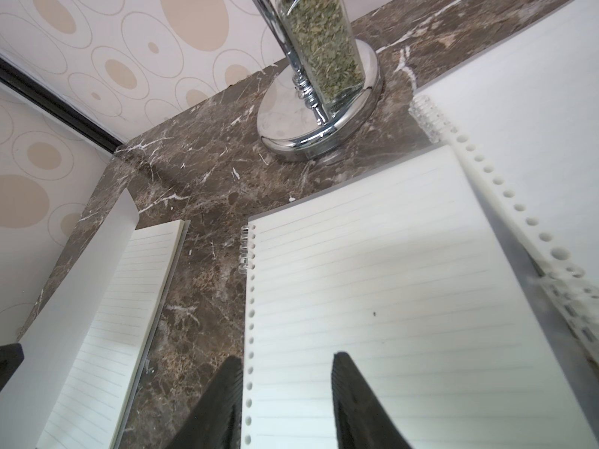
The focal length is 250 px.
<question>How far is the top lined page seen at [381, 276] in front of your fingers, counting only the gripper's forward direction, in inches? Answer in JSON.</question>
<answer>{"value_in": 2.8}</answer>
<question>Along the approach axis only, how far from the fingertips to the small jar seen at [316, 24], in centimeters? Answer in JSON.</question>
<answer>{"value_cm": 16.1}</answer>
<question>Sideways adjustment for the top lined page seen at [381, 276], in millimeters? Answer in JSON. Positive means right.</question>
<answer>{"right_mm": 62}</answer>
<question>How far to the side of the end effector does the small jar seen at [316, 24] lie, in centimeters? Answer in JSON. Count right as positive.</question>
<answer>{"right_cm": 2.0}</answer>
